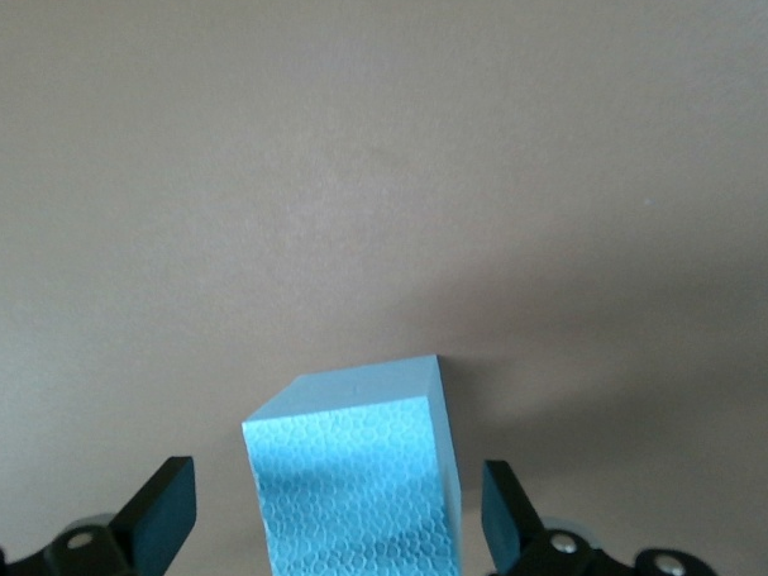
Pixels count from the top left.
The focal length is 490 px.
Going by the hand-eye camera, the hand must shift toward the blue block up.
